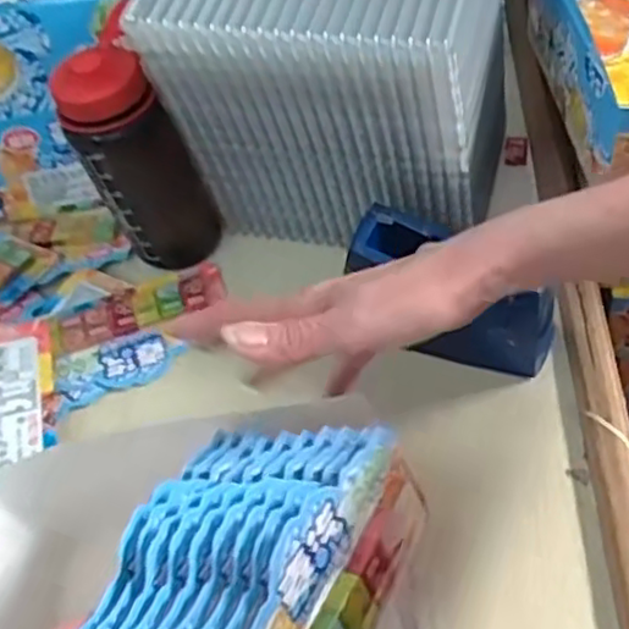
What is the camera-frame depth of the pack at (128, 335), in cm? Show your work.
Opposite edges: (53, 373), (225, 294)
Physical size across the view: about 13.6 cm
Size in pixels = sqrt((225 - 53)^2 + (373 - 294)^2) = 189 px
Focal length: about 780 px
Depth = focal length * physical size / size in pixels = 780 * 13.6 / 189 = 56.1 cm
